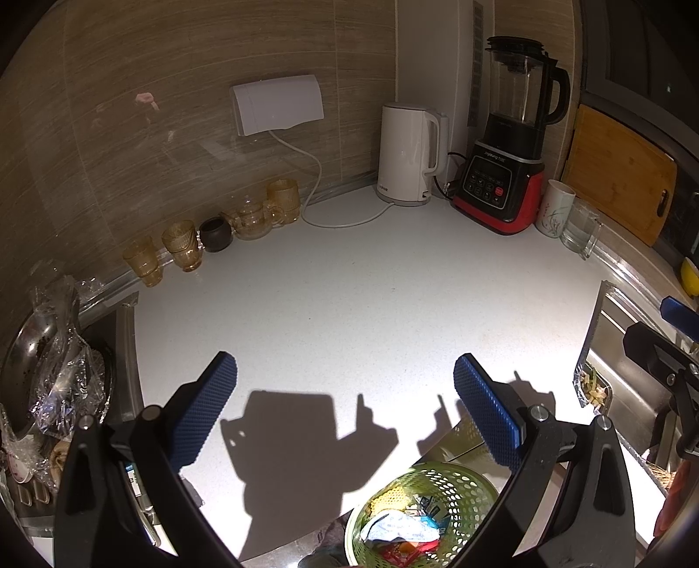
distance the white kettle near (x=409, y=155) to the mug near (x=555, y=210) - 402 millimetres
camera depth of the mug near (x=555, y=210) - 502 millimetres
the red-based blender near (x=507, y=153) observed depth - 463 millimetres
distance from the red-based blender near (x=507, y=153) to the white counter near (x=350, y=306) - 482 millimetres
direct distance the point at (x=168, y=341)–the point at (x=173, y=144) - 372 millimetres
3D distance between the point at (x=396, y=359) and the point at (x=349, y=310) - 108 millimetres
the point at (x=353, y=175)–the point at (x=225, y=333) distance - 554 millimetres
